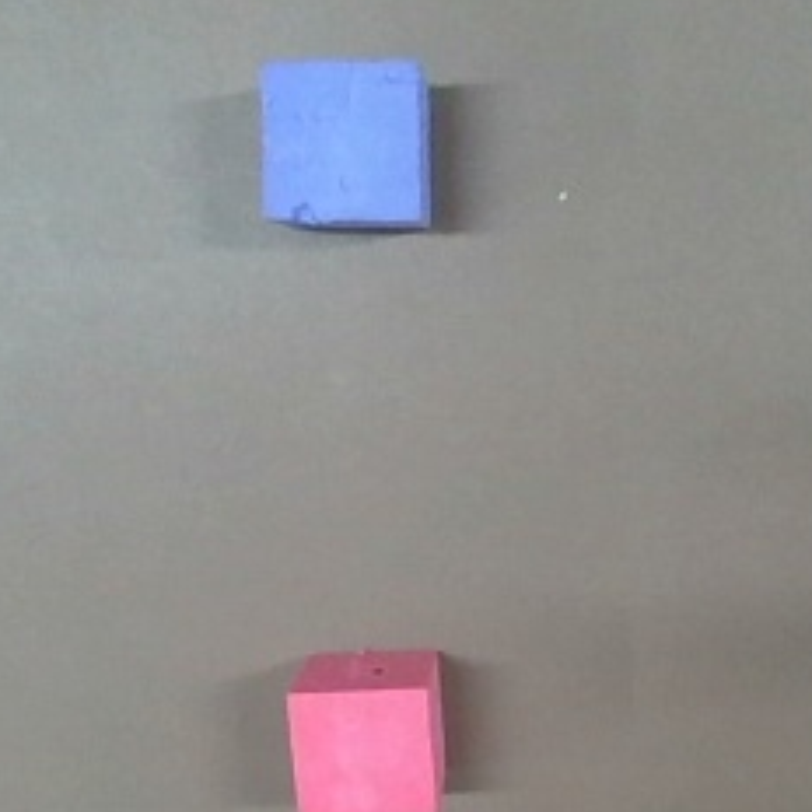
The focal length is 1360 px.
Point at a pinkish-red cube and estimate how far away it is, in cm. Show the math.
Location: (362, 740)
Endpoints: (288, 738), (446, 738)
Size in the image = 446 - 288 = 158 px
Real size ≈ 6.6 cm
Distance = focal length · real size / size in the image = 1360 · 6.6 / 158 = 56.8 cm
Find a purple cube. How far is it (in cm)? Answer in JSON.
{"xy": [341, 145], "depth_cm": 51.8}
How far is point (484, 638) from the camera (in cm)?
62.1
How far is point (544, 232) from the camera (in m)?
0.579
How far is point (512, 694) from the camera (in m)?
0.627
